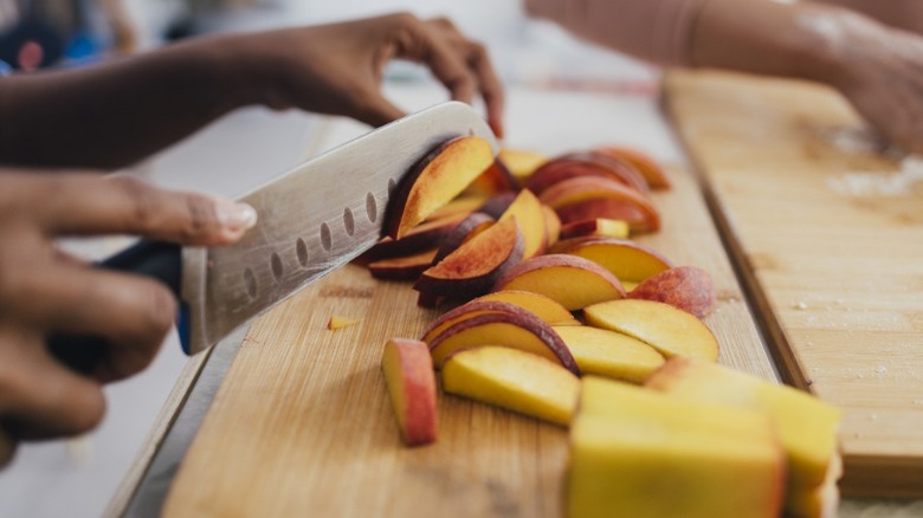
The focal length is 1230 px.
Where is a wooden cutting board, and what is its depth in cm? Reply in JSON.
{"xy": [344, 410], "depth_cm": 60.8}
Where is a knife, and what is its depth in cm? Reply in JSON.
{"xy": [285, 233], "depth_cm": 62.1}
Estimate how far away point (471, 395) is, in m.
0.607
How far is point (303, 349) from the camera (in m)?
0.660
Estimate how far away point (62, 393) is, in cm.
51.8
